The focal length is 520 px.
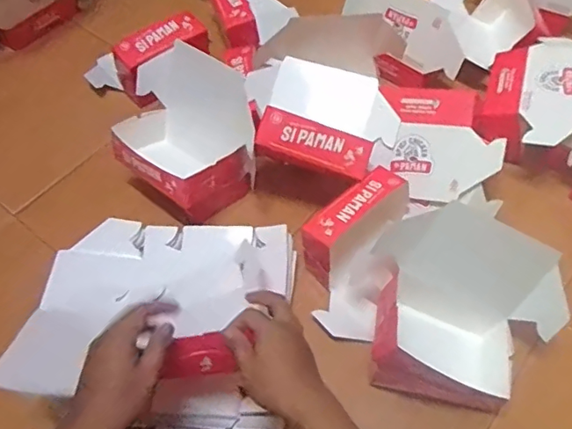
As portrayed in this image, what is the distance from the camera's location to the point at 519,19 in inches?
43.33

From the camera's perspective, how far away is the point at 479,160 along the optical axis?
2.659 ft

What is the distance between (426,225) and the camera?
2.202 ft

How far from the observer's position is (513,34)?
3.659 feet

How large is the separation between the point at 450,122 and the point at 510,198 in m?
0.170

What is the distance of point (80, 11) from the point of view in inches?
48.63

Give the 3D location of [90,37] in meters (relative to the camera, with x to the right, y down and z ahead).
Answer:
(-0.466, -0.422, 1.263)

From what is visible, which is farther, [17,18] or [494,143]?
[17,18]

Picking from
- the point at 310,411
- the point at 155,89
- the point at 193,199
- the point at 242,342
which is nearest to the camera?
the point at 310,411

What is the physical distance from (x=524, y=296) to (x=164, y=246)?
1.734ft

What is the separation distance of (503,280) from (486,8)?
707 mm

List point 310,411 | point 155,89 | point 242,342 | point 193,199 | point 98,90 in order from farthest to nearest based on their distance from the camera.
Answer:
point 98,90
point 155,89
point 193,199
point 242,342
point 310,411

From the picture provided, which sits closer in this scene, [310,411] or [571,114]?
[310,411]

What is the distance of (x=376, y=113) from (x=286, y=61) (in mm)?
178

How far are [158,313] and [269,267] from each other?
25.8 centimetres

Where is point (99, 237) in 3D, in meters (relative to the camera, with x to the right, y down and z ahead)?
(-0.286, 0.036, 0.809)

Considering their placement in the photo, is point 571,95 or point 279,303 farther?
point 571,95

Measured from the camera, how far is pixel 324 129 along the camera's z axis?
764mm

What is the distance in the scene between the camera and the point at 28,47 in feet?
3.885

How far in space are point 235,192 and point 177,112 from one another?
8.68 inches

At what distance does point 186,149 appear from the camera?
106.5cm

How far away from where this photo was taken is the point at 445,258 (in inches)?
27.31

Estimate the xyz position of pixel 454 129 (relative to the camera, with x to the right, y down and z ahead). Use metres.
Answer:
(0.270, -0.136, 0.825)
